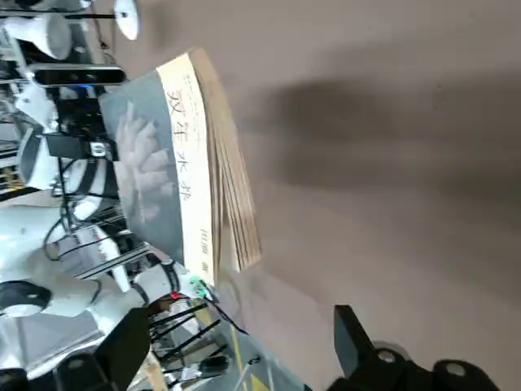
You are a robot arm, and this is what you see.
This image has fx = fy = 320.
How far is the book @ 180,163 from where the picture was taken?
278 millimetres

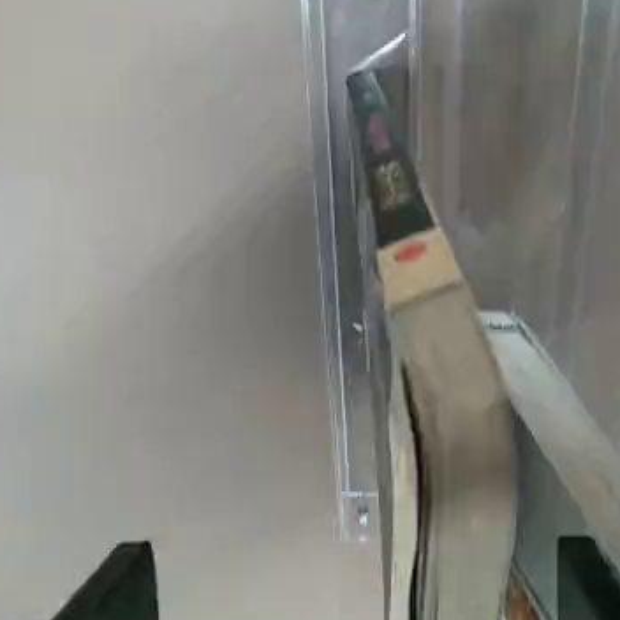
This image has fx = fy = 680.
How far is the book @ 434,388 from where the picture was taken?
107 millimetres

